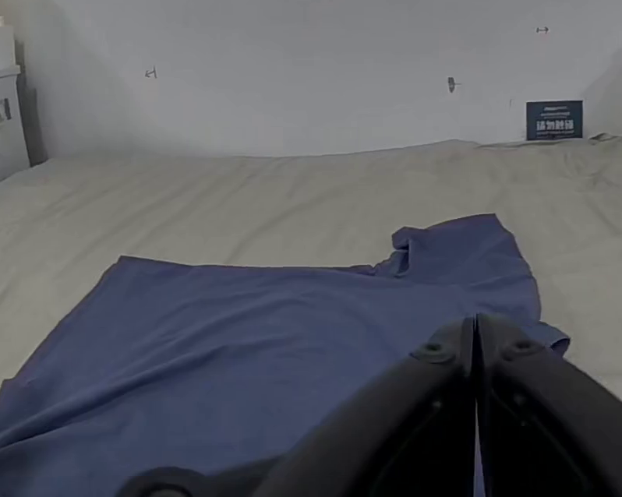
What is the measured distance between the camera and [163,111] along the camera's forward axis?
143.6cm

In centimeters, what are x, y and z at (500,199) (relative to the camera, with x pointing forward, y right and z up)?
(77.7, 35.3, 8.7)

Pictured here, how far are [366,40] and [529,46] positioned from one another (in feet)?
1.56

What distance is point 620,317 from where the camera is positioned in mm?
424

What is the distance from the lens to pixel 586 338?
417 millimetres

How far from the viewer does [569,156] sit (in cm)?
91.3

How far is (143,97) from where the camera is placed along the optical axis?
4.720 ft

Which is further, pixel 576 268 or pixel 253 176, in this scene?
pixel 253 176

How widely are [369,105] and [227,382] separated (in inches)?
38.35

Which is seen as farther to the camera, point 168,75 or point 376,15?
point 168,75

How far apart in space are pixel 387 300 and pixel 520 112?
0.88m

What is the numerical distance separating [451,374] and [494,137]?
49.26 inches

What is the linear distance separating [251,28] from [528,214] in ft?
3.22

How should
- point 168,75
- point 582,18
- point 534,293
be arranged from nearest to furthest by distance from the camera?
point 534,293 < point 582,18 < point 168,75

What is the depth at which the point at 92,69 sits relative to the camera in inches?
57.37

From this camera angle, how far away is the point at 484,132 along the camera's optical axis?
1.18m

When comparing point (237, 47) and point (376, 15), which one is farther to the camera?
point (237, 47)

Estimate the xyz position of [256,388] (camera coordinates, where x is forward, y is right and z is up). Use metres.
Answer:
(0.464, -0.063, -0.145)

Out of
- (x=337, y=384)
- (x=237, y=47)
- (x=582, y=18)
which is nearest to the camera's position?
(x=337, y=384)

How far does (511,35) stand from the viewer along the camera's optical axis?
103.3 centimetres

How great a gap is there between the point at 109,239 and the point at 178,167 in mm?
497

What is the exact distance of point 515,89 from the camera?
43.29 inches

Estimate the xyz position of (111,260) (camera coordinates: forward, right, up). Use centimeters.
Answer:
(75.5, -35.1, -3.8)
